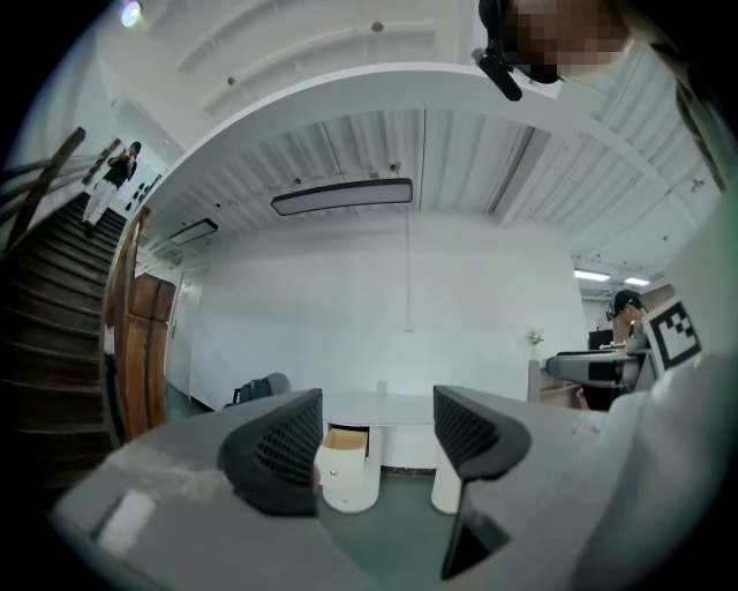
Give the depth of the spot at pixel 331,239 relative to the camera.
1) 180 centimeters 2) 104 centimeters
1

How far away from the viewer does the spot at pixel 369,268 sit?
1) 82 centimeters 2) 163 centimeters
2

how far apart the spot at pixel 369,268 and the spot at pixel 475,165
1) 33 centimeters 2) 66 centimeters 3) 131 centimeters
3

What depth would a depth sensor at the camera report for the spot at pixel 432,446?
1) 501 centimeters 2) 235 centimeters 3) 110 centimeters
3

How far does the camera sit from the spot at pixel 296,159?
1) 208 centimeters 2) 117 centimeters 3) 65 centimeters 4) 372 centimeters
2

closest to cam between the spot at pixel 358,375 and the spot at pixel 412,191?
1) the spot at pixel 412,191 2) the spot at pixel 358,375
1

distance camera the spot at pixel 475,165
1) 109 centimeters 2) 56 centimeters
1

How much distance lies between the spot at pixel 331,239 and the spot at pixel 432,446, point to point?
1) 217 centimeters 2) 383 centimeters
1

